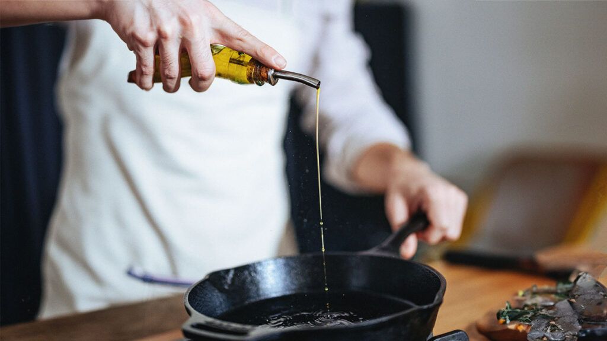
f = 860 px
the spot at (29,5) depth beyond the black pan rim near (361,324) (cm) ... 13.6
the olive oil bottle near (236,70) z-depth (cm) ... 95.9
line length the olive oil bottle near (236,70) to the black pan rim near (361,324) (cm) ... 32.4
the spot at (208,17) range from camera (cm) ... 93.8
